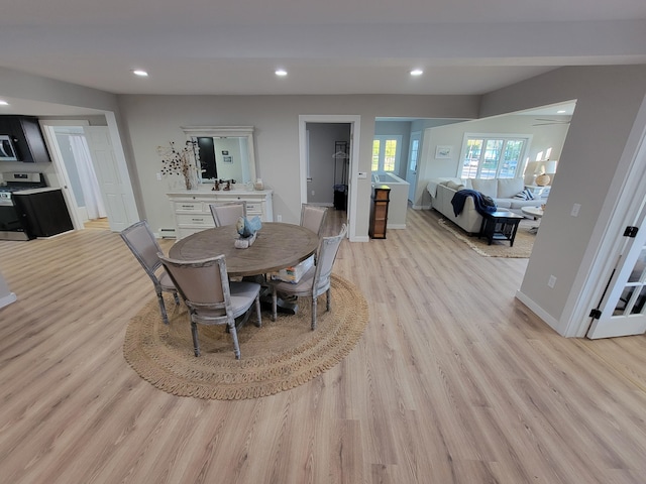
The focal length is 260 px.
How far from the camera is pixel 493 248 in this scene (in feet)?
14.1

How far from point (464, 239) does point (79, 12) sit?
535cm

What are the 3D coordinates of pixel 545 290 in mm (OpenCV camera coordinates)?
(2180, 480, 2508)

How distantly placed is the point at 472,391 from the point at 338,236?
1457 mm

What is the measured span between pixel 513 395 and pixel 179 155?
201 inches

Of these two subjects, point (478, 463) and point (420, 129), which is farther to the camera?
point (420, 129)

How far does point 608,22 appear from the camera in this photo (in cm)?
150

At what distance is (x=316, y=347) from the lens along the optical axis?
84.0 inches

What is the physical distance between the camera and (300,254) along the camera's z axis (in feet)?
7.19

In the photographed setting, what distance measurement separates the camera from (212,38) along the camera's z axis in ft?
5.40

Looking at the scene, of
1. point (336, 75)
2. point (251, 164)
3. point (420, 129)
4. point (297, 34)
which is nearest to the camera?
point (297, 34)

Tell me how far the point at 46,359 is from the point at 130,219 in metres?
3.45

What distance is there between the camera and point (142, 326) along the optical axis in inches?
92.7

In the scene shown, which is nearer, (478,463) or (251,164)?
(478,463)

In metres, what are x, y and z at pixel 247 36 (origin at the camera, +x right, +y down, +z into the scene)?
(-0.48, -1.31, 1.64)

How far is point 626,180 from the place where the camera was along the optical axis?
5.96 feet

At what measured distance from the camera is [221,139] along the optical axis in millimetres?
4219

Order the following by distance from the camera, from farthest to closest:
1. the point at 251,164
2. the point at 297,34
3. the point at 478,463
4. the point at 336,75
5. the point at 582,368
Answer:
the point at 251,164
the point at 336,75
the point at 582,368
the point at 297,34
the point at 478,463

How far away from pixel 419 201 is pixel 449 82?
4.22 m

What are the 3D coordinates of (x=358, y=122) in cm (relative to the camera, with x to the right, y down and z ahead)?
(56, -186, 398)

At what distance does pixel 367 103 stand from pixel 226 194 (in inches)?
103

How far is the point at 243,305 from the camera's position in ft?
6.45

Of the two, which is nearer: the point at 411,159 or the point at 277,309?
the point at 277,309
